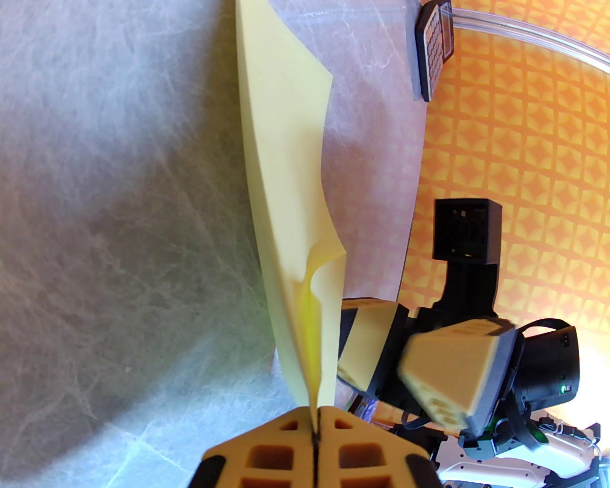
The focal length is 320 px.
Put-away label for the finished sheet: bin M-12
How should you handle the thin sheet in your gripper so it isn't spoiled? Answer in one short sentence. Hold it lightly by the edge and move slowly so it doesn't tear or crease.
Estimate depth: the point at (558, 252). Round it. 49 centimeters
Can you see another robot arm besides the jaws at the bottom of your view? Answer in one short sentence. Yes, another robot arm is visible on the right.
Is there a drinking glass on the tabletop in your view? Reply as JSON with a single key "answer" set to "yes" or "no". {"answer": "no"}
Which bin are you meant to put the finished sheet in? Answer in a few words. Bin M-12
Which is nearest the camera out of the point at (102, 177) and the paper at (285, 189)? The point at (102, 177)
